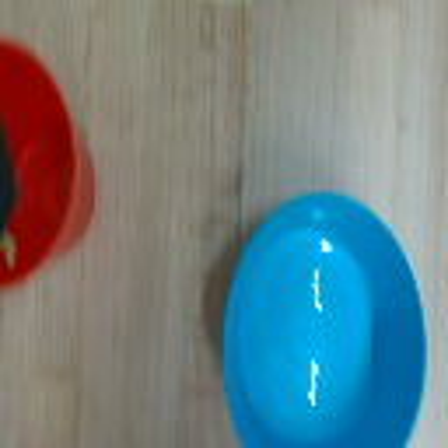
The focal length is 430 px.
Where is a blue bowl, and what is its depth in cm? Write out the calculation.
Position in the image: (327, 334)
Endpoints: (225, 320), (421, 320)
Span in the image = 421 − 225 = 196 px
Physical span ≈ 12.1 cm
Depth = focal length × physical span / span in the image = 430 × 12.1 / 196 = 26.5 cm
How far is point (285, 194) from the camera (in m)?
0.299
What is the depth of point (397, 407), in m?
0.263
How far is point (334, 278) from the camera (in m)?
0.295
